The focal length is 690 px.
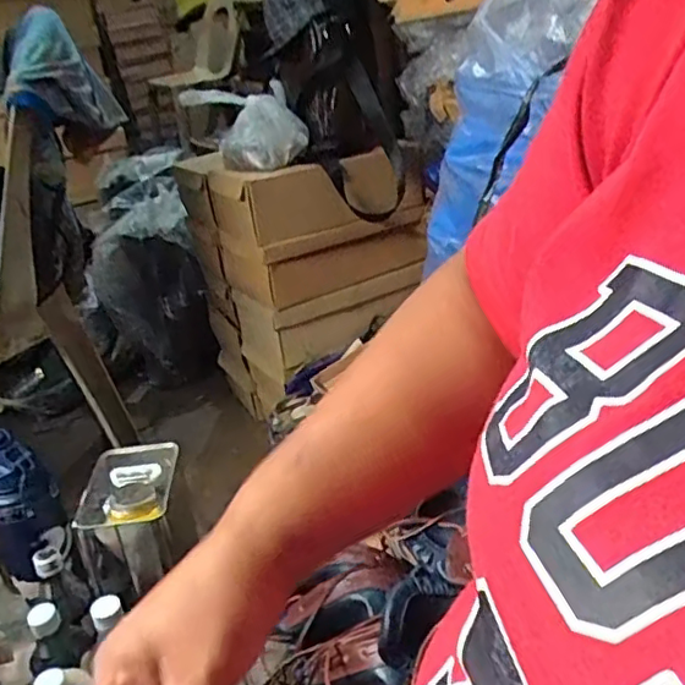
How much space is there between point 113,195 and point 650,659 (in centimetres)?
161.6

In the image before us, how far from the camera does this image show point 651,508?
0.517 feet

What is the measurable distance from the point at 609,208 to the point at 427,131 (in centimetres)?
102.9

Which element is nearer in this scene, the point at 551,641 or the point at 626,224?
the point at 551,641

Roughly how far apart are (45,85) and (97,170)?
2.536ft

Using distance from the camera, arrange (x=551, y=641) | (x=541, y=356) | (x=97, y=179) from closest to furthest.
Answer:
(x=551, y=641), (x=541, y=356), (x=97, y=179)

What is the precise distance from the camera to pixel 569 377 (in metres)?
0.19

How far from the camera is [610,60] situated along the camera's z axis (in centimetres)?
21.5

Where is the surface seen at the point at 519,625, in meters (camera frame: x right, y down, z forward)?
(0.045, 0.071, 0.175)

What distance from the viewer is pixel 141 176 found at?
166.2 centimetres

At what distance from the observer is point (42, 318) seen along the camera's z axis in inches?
38.48

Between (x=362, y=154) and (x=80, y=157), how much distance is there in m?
0.47

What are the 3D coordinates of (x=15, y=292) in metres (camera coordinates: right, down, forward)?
(-0.423, -0.064, 0.897)

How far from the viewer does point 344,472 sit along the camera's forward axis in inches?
13.16

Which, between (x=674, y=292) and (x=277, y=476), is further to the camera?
(x=277, y=476)

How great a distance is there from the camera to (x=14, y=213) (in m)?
0.84

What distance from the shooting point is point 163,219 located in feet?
4.97

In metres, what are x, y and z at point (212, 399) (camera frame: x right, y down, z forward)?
(-0.273, 0.119, 1.454)

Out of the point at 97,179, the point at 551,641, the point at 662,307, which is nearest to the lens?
the point at 551,641

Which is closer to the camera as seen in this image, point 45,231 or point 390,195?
point 45,231

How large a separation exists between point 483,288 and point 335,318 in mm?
820

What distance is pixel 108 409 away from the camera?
112.6 cm

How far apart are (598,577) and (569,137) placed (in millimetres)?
148
